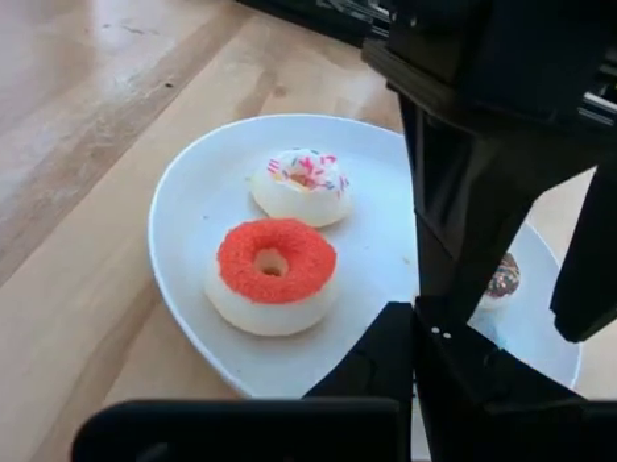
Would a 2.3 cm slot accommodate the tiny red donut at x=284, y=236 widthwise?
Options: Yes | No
No
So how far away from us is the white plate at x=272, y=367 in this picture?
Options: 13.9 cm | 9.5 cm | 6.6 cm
13.9 cm
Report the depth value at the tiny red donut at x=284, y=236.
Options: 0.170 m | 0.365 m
0.170 m
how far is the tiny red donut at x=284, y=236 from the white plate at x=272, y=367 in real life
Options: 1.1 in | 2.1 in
2.1 in
